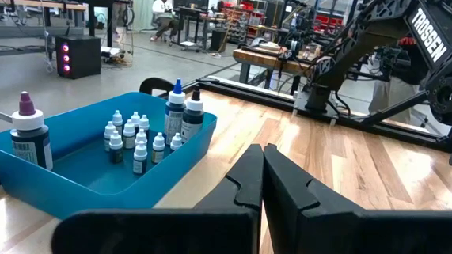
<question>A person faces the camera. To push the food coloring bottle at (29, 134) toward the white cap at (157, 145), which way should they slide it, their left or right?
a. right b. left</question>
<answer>b</answer>
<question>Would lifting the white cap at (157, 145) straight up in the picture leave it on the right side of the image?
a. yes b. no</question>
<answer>b</answer>
